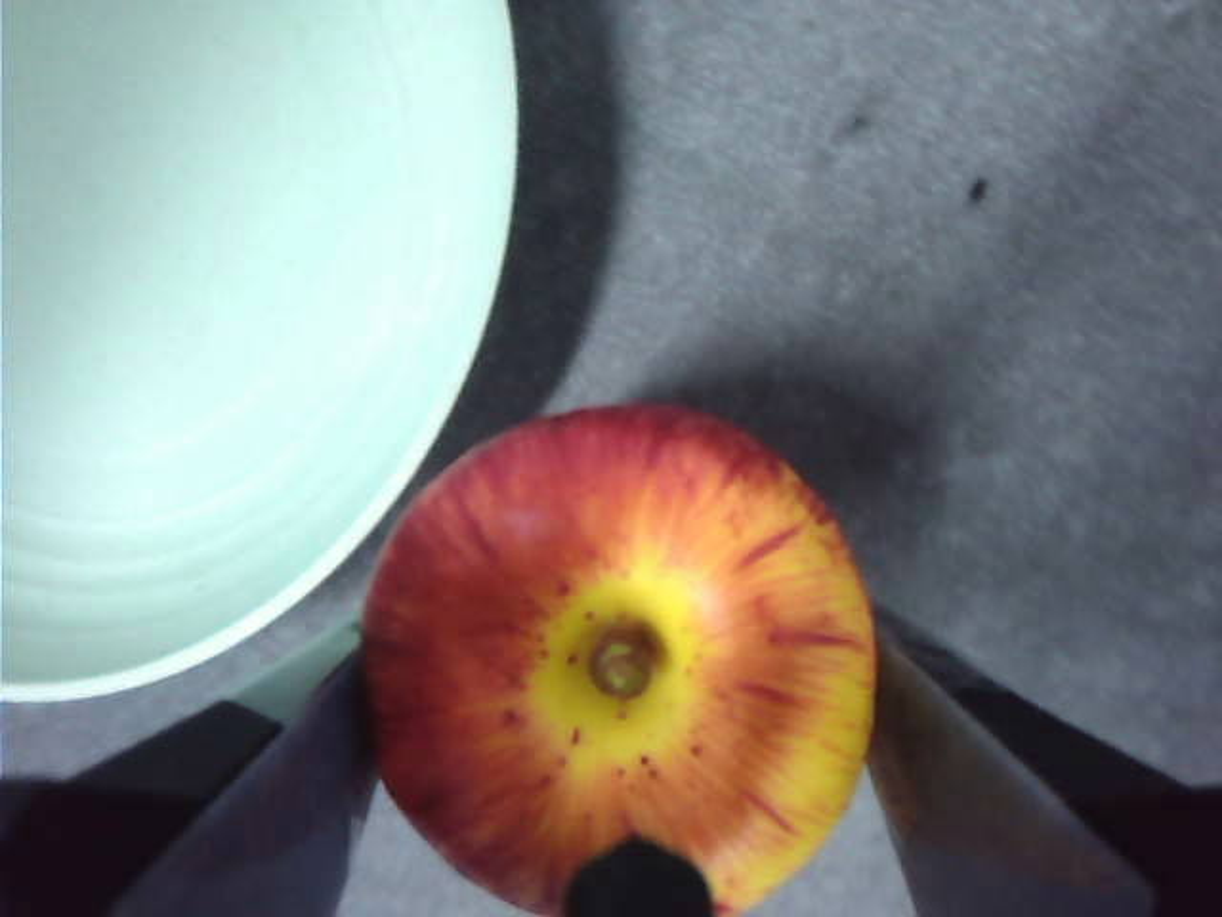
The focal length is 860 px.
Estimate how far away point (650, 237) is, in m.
0.165
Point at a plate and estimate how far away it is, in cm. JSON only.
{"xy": [256, 191], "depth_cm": 17.7}
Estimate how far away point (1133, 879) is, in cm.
7.1
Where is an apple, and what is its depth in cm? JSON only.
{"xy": [617, 648], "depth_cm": 10.1}
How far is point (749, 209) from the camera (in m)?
0.162
